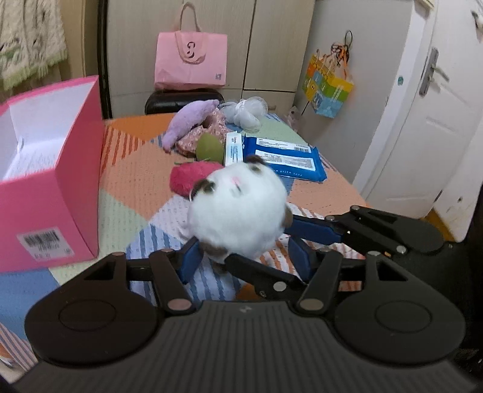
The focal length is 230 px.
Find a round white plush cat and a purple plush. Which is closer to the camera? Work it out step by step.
Round white plush cat: at (238, 211), depth ≈ 13.7 cm
Purple plush: at (187, 120), depth ≈ 32.0 cm
Depths: 13.7 < 32.0
Answer: round white plush cat
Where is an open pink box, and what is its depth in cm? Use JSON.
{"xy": [54, 181], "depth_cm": 11.0}
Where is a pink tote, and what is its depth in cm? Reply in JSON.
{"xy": [190, 60], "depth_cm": 83.2}
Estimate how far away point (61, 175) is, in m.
0.118
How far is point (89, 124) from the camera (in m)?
0.225
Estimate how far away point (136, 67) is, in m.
0.856
